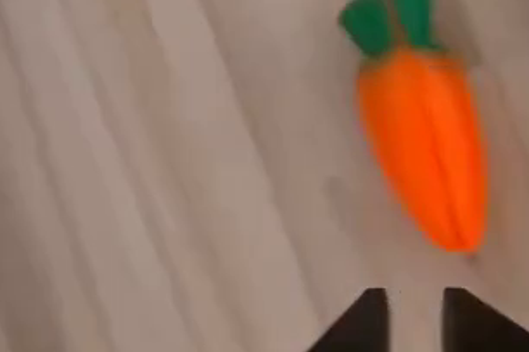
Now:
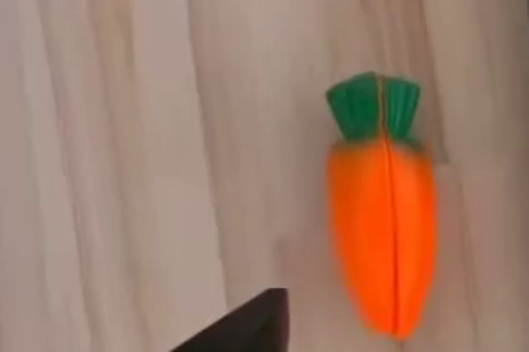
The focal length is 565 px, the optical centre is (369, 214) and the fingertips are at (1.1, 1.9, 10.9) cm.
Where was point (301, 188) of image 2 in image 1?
[341, 125]
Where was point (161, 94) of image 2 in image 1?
[189, 66]
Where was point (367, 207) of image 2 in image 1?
[402, 123]
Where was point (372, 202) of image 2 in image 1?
[406, 116]
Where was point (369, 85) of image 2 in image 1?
out of view
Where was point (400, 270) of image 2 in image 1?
[449, 179]
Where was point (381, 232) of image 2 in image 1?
[422, 145]
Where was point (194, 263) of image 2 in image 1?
[256, 221]
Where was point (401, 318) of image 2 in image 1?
[464, 229]
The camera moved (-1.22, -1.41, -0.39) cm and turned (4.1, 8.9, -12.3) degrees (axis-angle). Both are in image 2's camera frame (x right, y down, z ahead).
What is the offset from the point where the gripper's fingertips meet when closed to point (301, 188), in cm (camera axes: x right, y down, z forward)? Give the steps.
Match in image 1: (341, 125)
Lens distortion: small
With the camera's turn undone = (341, 125) rotated by (-4.1, -8.9, 12.3) degrees = (269, 151)
Disparity in y = 151 - 188 = -37 px
Pixels from centre = 151 - 214 = -63 px
Depth = (focal length * move down - pixels from centre * move ahead) / disparity = (565 * (-1.41) - (-63) * (-0.39)) / (-37) = (-796.65 - 24.57) / (-37) = -821.22 / (-37) = 22.2 cm
Right of the camera = (x - centre x) * depth / focal length = (301 - 369) * 22.2 / 565 = -2.7 cm
Down from the camera = (y - centre y) * depth / focal length = (188 - 214) * 22.2 / 565 = -1.0 cm
From the fingertips = (right, down, depth) - fingertips = (-2.7, -1.0, 22.2) - (1.1, 1.9, 10.9) = (-3.8, -2.9, 11.3) cm
Between the fingers? no
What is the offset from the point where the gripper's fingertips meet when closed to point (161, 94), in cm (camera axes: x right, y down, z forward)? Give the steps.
Match in image 1: (189, 66)
Lens distortion: small
With the camera's turn undone = (189, 66) rotated by (-4.1, -8.9, 12.3) degrees = (126, 55)
Disparity in y = 55 - 94 = -39 px
Pixels from centre = 55 - 214 = -159 px
Depth = (focal length * move down - pixels from centre * move ahead) / disparity = (565 * (-1.41) - (-159) * (-0.39)) / (-39) = (-796.65 - 62.01) / (-39) = -858.66 / (-39) = 22.0 cm
Right of the camera = (x - centre x) * depth / focal length = (161 - 369) * 22.0 / 565 = -8.1 cm
Down from the camera = (y - centre y) * depth / focal length = (94 - 214) * 22.0 / 565 = -4.7 cm
From the fingertips = (right, down, depth) - fingertips = (-8.1, -4.7, 22.0) - (1.1, 1.9, 10.9) = (-9.2, -6.6, 11.1) cm
Between the fingers? no
